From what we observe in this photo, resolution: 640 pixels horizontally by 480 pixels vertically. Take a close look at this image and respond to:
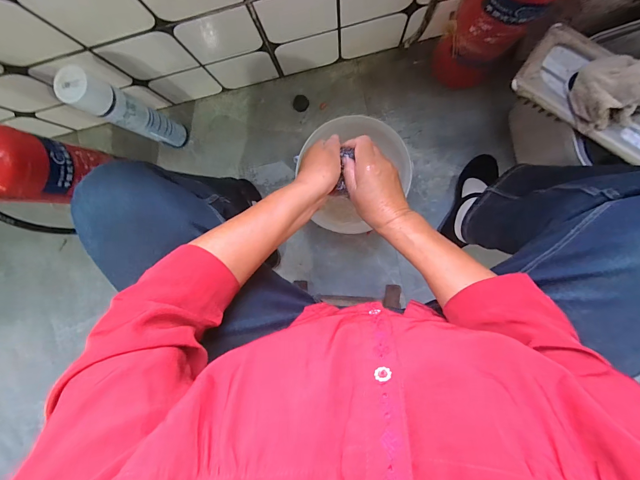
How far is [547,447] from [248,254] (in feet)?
0.96

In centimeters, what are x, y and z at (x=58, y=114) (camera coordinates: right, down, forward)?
(-66.8, -31.9, 79.5)

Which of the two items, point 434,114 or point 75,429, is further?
point 434,114

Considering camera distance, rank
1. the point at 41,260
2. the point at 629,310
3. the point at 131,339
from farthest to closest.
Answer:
the point at 41,260 → the point at 629,310 → the point at 131,339

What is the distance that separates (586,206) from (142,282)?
0.51 metres

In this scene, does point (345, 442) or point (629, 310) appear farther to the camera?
point (629, 310)

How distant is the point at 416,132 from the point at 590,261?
0.56 m

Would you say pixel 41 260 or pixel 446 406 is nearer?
pixel 446 406

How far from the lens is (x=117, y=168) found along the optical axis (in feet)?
1.14

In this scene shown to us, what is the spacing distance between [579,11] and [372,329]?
71.7 centimetres

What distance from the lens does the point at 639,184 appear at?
1.186ft

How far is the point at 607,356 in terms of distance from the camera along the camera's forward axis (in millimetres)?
343

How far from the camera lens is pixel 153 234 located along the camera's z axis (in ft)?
1.17

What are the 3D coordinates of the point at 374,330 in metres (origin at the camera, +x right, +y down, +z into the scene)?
(0.046, 0.077, 0.274)

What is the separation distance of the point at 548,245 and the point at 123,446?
0.47 meters

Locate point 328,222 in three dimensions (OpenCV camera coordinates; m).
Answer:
(0.018, -0.040, 0.727)

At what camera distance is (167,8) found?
0.50 metres

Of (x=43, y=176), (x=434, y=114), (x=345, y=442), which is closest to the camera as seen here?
(x=345, y=442)

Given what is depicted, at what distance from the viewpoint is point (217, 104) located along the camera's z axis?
0.84 meters

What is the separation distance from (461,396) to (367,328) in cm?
8.6

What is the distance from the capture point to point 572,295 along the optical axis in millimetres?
360

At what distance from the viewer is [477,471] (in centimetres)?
18.6

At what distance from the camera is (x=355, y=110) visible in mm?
830
